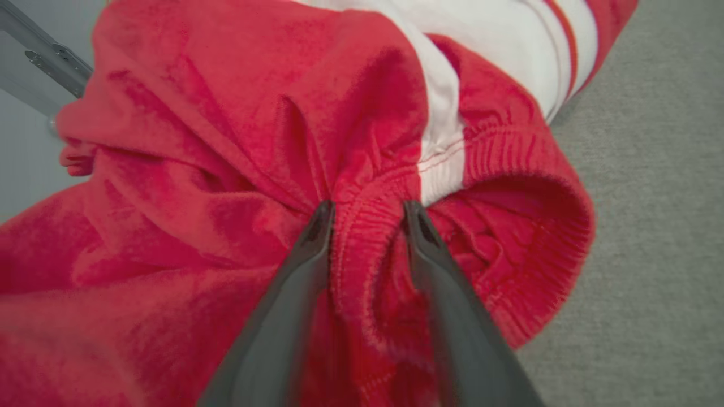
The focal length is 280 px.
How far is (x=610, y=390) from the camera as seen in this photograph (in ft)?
0.263

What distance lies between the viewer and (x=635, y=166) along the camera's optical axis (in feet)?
0.359

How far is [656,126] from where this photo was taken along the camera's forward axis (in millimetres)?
116

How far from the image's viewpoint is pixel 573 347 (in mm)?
87

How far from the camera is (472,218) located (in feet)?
0.329

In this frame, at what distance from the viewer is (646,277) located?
0.092m

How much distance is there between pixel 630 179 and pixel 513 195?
5.8cm

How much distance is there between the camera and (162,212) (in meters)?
0.085

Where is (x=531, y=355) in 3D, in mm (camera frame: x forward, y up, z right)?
(88, -54, 56)

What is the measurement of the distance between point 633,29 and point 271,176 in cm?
21.0

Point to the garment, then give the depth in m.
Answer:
[197, 141], 0.093 m

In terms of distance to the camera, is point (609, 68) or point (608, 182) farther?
point (609, 68)

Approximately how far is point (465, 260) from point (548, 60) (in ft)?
0.255

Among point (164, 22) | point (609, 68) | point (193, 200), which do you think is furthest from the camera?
point (609, 68)

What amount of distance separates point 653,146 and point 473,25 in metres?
0.094

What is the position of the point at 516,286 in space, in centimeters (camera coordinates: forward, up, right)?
(9.1, -3.2, 5.1)

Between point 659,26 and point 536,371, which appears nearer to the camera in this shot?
point 536,371

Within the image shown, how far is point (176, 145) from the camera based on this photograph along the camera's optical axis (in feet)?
0.293
